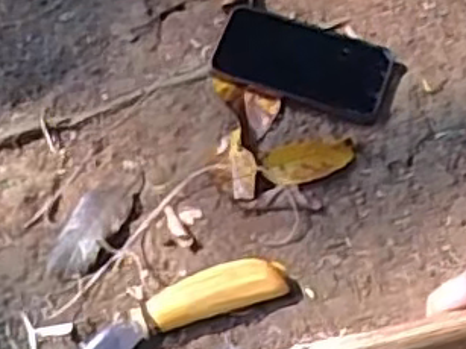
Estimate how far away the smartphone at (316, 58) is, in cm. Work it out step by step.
Edges: (220, 35), (390, 92)
True size parallel to the image plane: about 15.1 cm
Size in the image = sqrt((390 - 220)^2 + (92 - 35)^2) = 179 px
Focal length: about 850 px
Depth = focal length * true size / size in the image = 850 * 15.1 / 179 = 71.7 cm
